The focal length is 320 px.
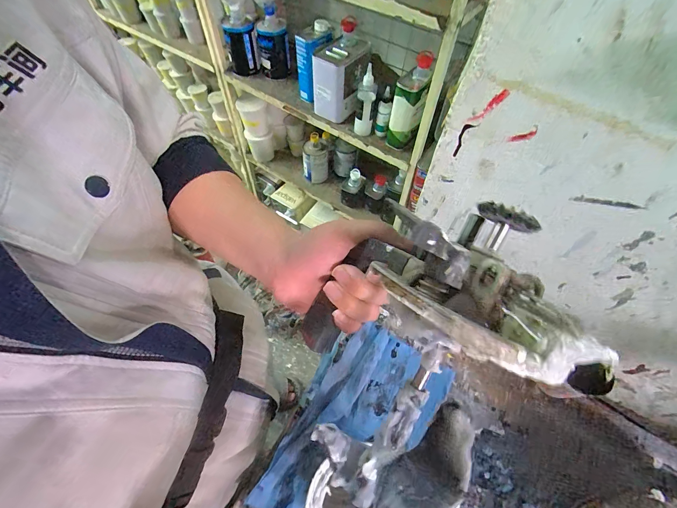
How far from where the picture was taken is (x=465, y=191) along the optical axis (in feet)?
1.273

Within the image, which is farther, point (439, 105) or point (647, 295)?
point (439, 105)

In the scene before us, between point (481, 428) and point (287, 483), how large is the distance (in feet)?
0.896

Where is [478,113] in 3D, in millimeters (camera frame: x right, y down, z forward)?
(136, -137, 307)

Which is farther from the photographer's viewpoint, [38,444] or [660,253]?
[660,253]

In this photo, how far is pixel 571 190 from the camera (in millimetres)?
306

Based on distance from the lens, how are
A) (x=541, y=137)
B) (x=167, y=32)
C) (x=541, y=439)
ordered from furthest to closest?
(x=167, y=32), (x=541, y=439), (x=541, y=137)

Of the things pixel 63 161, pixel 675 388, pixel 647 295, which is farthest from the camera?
pixel 675 388

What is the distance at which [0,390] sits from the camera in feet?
0.575

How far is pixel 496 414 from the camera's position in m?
0.454

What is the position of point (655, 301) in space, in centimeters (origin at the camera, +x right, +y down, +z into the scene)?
(32.3, 4.8, 32.3)

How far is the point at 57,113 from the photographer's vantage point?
0.603 feet

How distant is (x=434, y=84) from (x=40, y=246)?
751 millimetres

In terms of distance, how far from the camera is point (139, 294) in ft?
0.799

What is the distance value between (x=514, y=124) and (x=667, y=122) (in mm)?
104

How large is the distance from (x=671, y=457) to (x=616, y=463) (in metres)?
0.071

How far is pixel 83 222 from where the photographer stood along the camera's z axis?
0.193 metres

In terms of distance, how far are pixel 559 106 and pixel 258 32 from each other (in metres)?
0.814

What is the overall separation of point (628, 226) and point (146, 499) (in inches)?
18.15

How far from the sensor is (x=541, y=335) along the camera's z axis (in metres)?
0.145

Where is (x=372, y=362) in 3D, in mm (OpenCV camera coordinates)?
(52, 167, 485)

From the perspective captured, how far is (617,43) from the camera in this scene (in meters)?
0.212

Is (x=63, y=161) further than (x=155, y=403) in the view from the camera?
No
